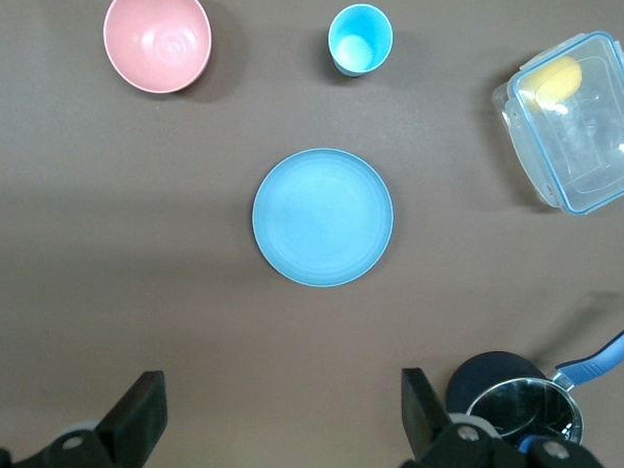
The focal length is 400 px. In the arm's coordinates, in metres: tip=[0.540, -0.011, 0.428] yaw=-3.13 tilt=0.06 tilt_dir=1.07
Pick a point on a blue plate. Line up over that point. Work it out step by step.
Blue plate: at (323, 214)
Where the gripper would land: (309, 220)
Error right in the image ≈ 0.021 m
Error up in the image ≈ 0.010 m
Image right, in the arm's axes = (cos(yaw), sin(yaw)) = (cos(-3.13), sin(-3.13)) = (-1.000, -0.012)
Image up, in the arm's axes = (-sin(yaw), cos(yaw)) = (0.012, -1.000)
Move = error right * image right + error up * image up = 0.021 * (-1.000, -0.012) + 0.010 * (0.012, -1.000) = (-0.021, -0.010) m
Goal = tip + move = (0.540, -0.011) + (-0.021, -0.010) = (0.519, -0.021) m
Distance to move = sqrt((-0.021)^2 + (-0.010)^2) = 0.023 m
Lined up before the move (within 0.02 m)? 0.023 >= 0.02, so no
